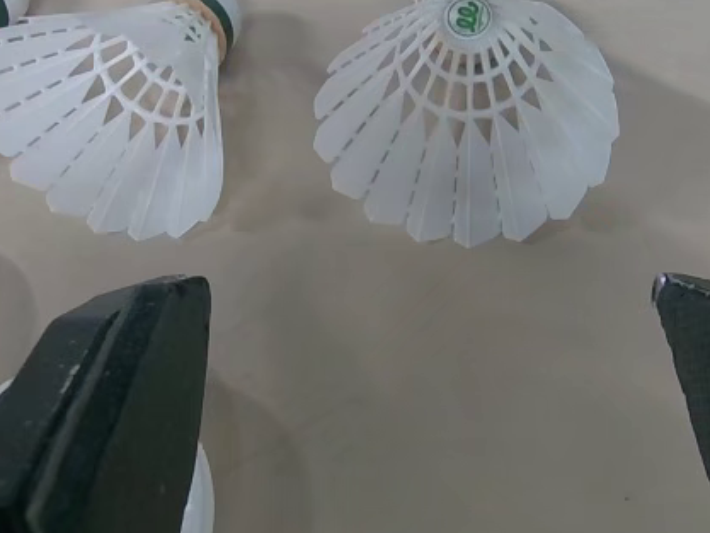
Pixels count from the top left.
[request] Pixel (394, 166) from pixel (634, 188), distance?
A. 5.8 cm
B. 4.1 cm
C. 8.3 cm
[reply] A. 5.8 cm
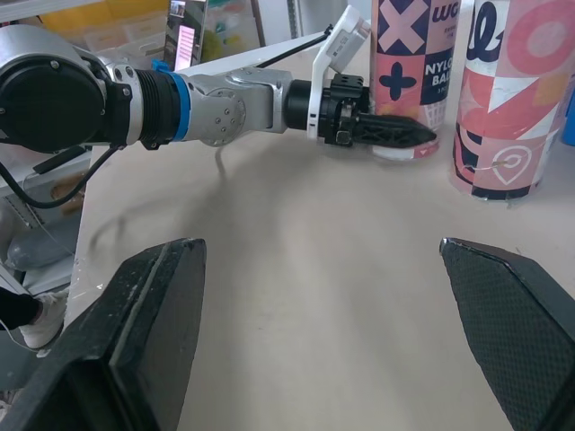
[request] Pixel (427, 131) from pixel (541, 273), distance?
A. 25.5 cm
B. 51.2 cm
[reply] A. 25.5 cm
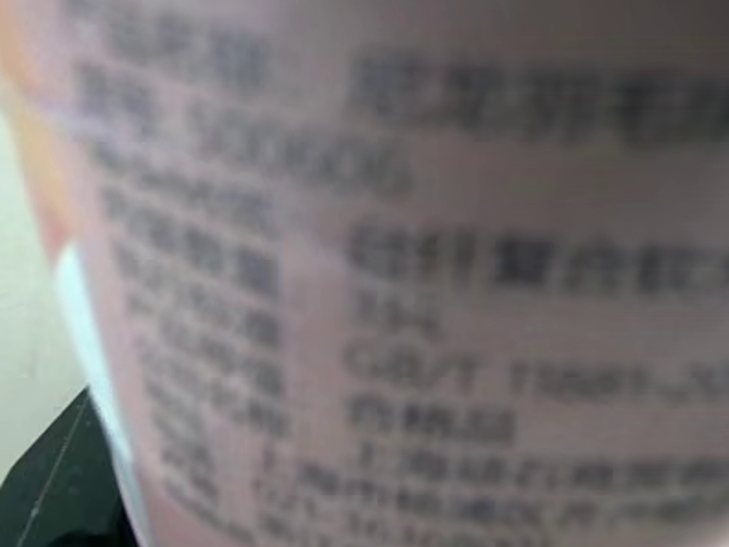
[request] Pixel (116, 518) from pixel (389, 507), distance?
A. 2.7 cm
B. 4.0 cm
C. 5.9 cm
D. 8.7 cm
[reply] A. 2.7 cm
